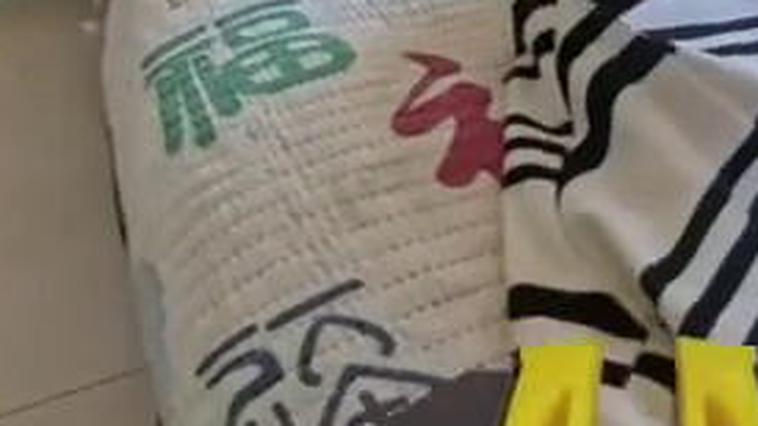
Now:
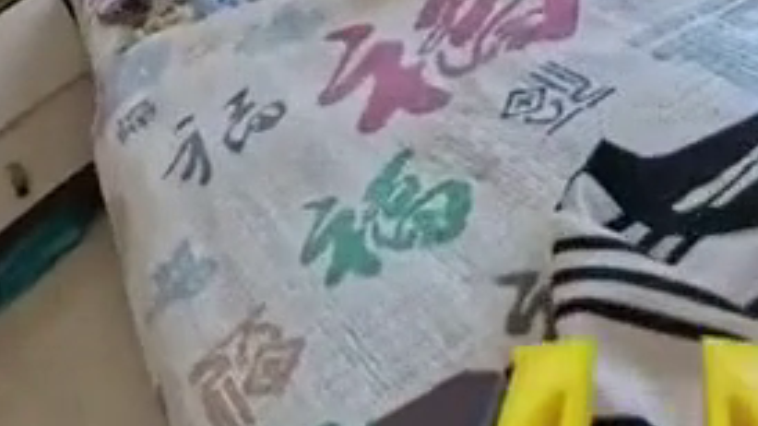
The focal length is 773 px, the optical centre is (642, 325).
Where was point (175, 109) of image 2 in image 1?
out of view
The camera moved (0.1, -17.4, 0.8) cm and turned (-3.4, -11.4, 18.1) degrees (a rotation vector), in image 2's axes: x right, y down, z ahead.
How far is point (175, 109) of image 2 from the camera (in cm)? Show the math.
Same point in image 1: out of view, so can't triangulate
Estimated depth: about 59.1 cm
